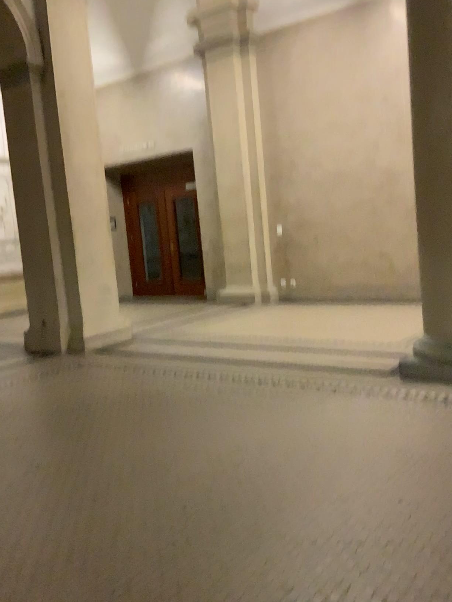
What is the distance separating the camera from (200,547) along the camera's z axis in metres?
2.19

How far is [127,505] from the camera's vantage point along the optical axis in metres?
2.58

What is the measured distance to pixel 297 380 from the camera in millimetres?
4461

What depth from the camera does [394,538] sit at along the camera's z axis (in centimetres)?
213

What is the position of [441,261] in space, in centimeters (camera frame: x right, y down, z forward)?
(152, -28, 415)

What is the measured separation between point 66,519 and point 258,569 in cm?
92

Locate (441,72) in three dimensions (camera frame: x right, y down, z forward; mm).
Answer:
(1468, -1556, 3980)

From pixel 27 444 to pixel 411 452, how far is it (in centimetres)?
216

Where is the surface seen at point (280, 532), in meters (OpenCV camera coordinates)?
(0.20, 0.87, 2.24)

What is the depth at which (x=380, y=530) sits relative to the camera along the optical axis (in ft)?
7.20

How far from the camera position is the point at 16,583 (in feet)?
6.78

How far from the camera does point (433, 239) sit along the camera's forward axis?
163 inches

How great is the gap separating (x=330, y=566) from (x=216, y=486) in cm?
81

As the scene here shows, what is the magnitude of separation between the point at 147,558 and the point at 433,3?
3.83 metres

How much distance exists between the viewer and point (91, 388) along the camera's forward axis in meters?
4.67

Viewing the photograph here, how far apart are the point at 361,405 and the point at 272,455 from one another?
956 millimetres

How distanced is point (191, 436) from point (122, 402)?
3.20 ft

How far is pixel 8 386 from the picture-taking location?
4.98 metres
